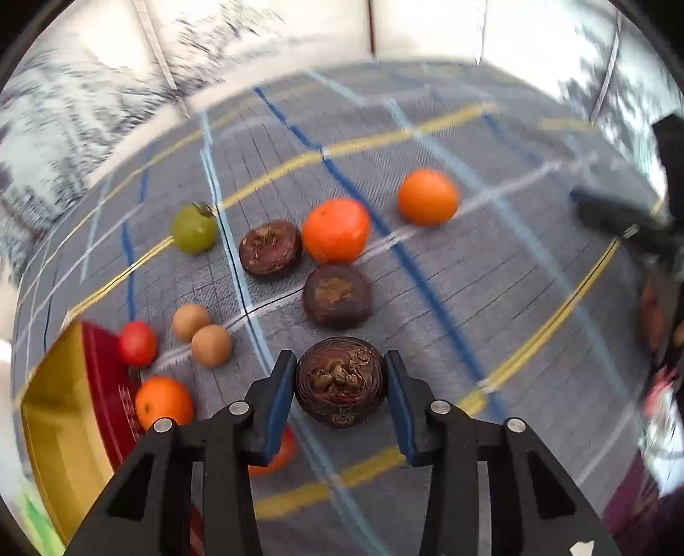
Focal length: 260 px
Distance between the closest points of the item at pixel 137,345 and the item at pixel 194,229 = 2.3 in
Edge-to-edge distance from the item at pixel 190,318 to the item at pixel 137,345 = 0.9 in
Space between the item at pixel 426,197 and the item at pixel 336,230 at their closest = 1.2 in
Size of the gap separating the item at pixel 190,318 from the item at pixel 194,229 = 1.8 in
